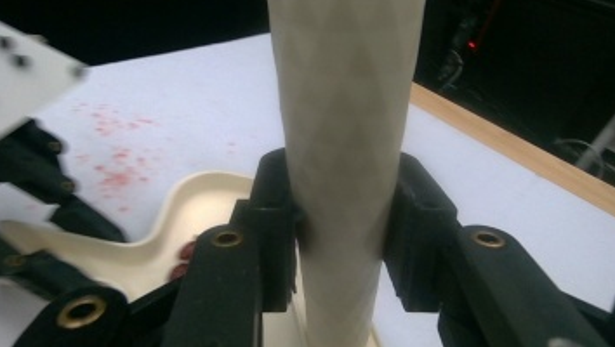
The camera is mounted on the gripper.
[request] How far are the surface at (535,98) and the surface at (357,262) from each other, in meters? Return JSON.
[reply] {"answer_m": 1.826}
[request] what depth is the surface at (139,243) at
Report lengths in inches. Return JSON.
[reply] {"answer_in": 8.5}
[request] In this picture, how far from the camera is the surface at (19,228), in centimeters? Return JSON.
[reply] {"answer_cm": 19.9}
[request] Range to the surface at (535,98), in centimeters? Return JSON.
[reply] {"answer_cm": 160.4}
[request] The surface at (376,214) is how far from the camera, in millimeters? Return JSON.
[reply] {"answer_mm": 83}
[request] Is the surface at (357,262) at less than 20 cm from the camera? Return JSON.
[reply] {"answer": true}
